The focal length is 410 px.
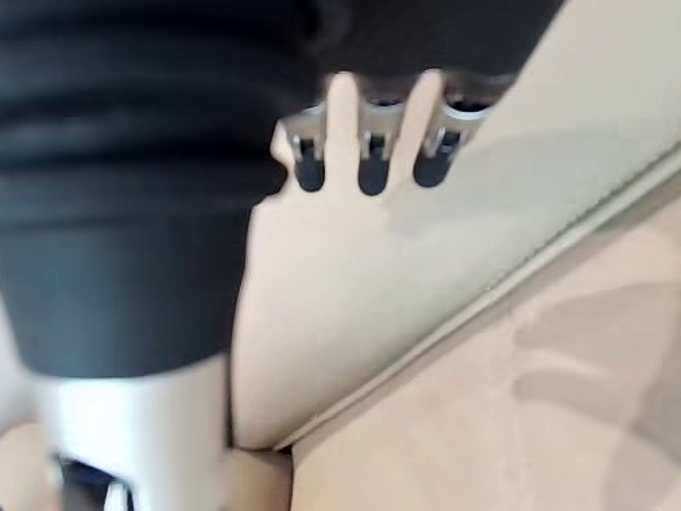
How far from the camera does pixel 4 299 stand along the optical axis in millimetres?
57

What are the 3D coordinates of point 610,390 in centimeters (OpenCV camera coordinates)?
(10.5, 5.3, 16.5)

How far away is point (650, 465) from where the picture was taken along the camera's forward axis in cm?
13.8

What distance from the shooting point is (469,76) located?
0.250 ft

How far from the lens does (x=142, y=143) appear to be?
0.145 ft

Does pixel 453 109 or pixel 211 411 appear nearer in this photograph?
pixel 211 411

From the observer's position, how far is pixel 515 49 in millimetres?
73

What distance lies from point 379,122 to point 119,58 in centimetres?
10.2

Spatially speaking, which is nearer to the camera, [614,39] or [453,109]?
[453,109]

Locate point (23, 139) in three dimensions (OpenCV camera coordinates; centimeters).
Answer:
(-3.6, -1.3, 4.4)

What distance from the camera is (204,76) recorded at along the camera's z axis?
4.5 centimetres

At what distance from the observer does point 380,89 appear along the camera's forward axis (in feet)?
0.336

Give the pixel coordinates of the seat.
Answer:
[492,483]

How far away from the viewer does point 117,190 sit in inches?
1.77

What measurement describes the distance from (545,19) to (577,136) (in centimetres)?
12.7

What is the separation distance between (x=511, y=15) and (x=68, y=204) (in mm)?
69

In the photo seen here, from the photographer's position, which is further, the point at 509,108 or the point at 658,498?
the point at 509,108
